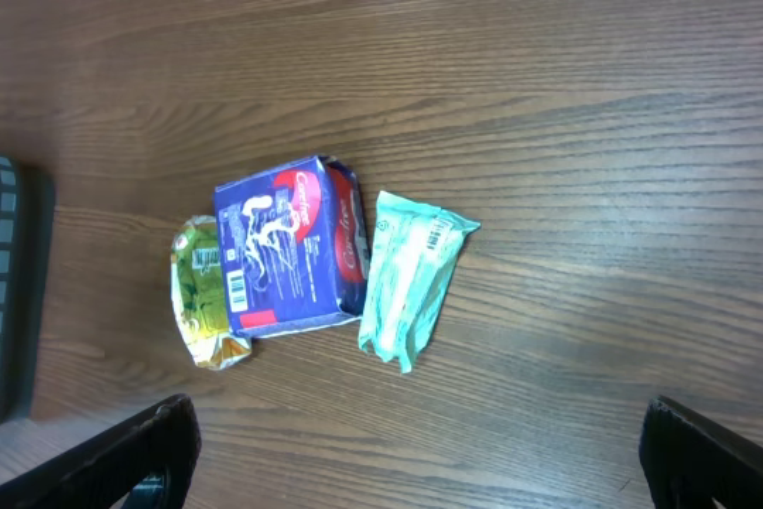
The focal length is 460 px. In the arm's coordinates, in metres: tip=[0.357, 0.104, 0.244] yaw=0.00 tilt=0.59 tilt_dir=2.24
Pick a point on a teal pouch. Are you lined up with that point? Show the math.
Teal pouch: at (423, 232)
Going straight down, the gripper lands at: (553, 309)
Gap right in the picture ≈ -0.093 m
Gap up in the picture ≈ 0.055 m
Picture right, in the arm's axes = (cos(yaw), sin(yaw)) = (cos(0.00), sin(0.00)) = (1.000, 0.000)
Picture up, in the arm's axes = (-sin(yaw), cos(yaw)) = (0.000, 1.000)
Move = gap right · picture right + gap up · picture up = -0.093 · (1.000, 0.000) + 0.055 · (0.000, 1.000) = (-0.093, 0.055) m
Target = tip + move = (0.357, 0.104) + (-0.093, 0.055) = (0.264, 0.159) m
Distance to move = √((-0.093)² + 0.055²) = 0.108 m
Lined up (within 0.02 m)? 0.108 ≥ 0.02, so no
